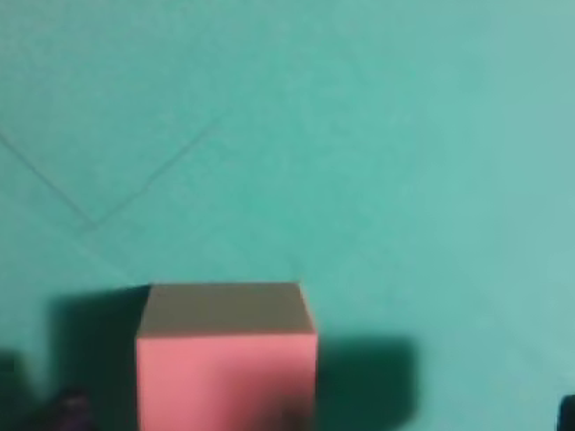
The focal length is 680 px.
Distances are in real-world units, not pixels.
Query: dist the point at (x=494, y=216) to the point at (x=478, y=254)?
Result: 9 millimeters
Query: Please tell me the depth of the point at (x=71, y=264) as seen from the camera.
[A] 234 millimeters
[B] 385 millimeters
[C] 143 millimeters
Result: C
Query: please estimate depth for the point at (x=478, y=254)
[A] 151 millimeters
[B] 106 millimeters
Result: A
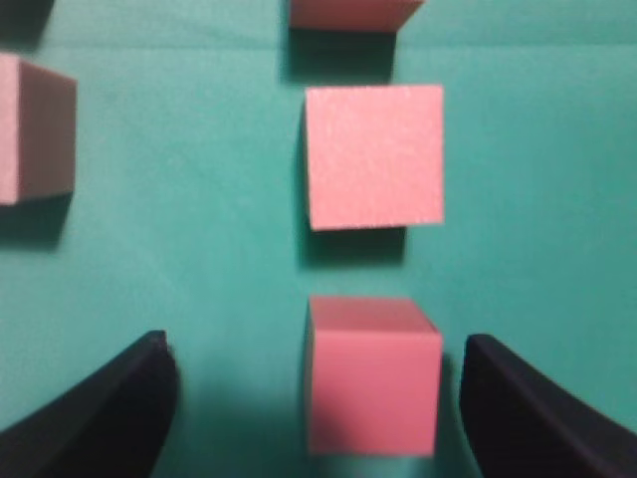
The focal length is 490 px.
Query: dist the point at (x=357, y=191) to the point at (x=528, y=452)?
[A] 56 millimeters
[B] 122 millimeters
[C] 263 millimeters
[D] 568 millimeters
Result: A
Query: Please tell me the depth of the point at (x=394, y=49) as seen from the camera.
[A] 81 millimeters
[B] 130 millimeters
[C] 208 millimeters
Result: B
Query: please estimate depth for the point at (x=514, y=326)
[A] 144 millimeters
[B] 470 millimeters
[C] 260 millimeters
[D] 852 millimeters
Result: A
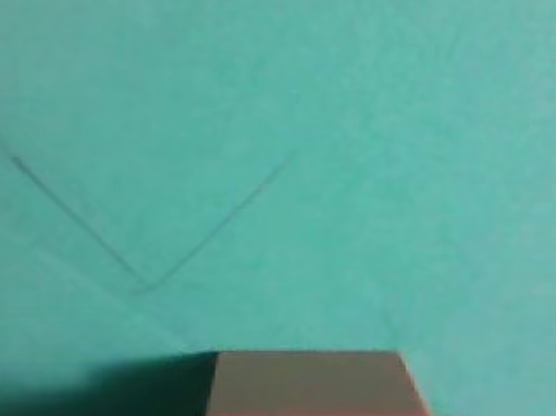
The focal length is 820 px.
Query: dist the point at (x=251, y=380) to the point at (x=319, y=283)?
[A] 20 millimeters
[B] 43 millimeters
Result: A
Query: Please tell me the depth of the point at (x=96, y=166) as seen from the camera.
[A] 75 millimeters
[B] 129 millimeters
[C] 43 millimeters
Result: B
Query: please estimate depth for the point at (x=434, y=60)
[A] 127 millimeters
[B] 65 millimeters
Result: A
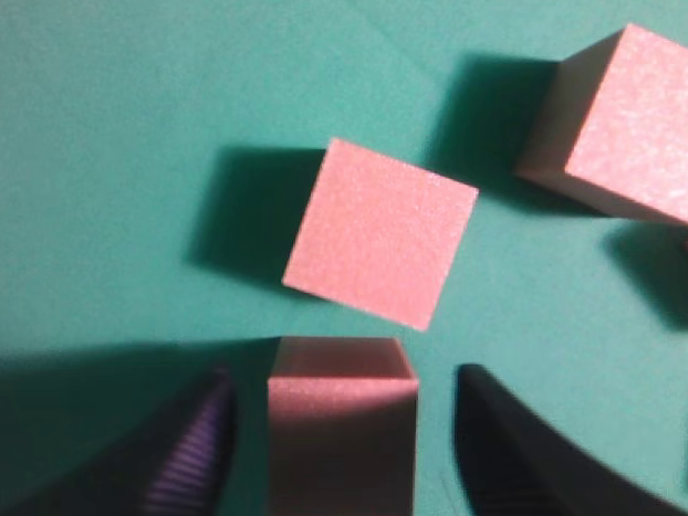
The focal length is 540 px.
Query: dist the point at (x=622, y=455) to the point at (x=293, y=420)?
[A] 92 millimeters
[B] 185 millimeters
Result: A
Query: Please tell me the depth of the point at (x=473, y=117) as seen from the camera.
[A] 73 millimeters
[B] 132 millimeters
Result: B
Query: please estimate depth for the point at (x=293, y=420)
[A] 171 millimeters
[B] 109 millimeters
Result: B
